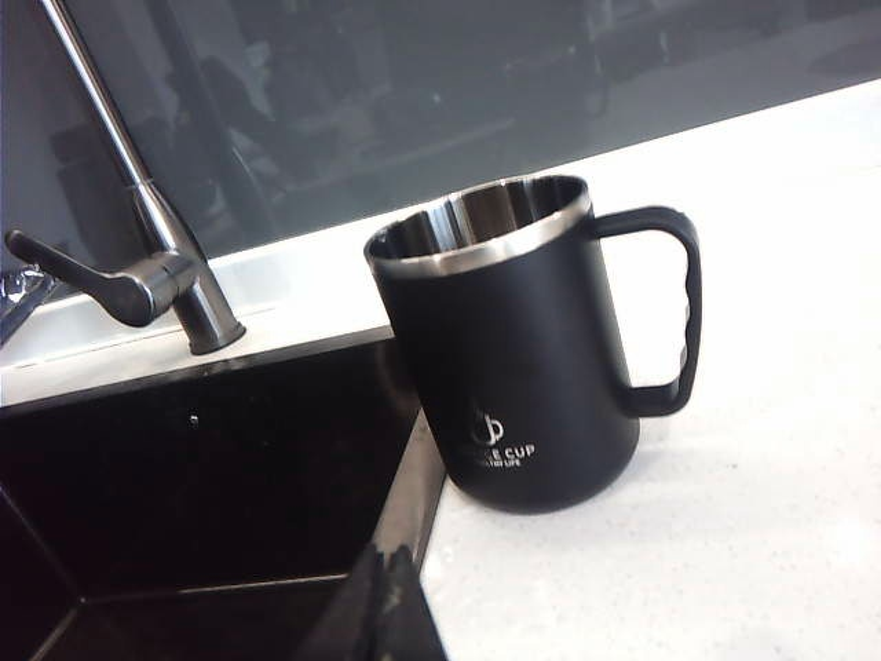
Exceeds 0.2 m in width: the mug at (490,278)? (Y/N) N
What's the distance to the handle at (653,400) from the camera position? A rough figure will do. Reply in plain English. The handle at (653,400) sits 0.23 m from the camera.
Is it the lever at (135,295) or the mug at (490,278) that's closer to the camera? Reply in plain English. The nearer to the camera, of the lever at (135,295) and the mug at (490,278), is the mug.
